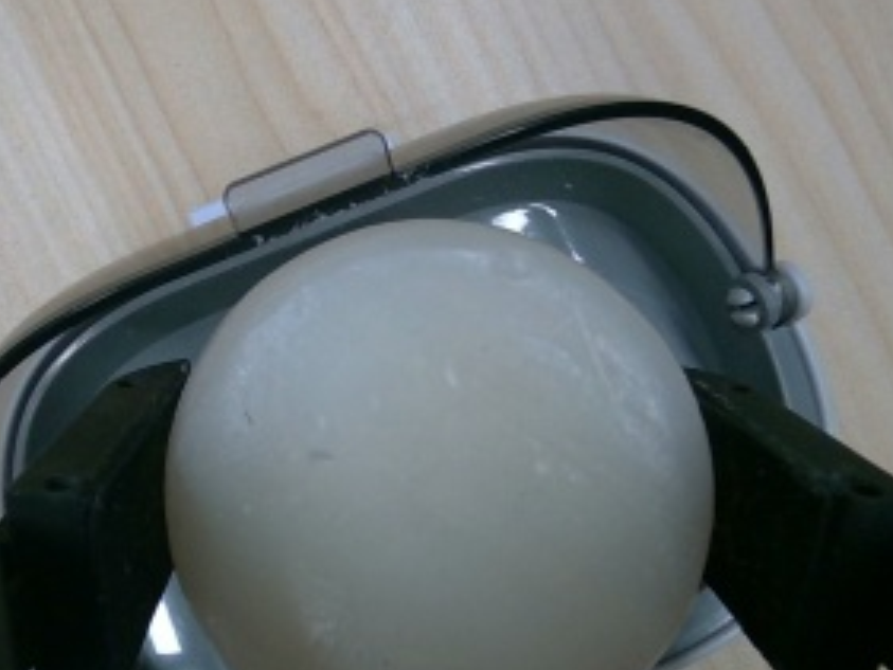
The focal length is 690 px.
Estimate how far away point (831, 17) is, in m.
0.155
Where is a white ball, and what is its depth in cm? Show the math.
Position in the image: (436, 493)
Edge pixels: (166, 482), (710, 482)
Apparent span = 710 - 166 = 544 px
True span: about 6.3 cm
Depth = focal length * true span / apparent span = 690 * 6.3 / 544 = 8.0 cm
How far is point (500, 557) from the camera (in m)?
0.074
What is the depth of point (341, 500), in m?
0.074
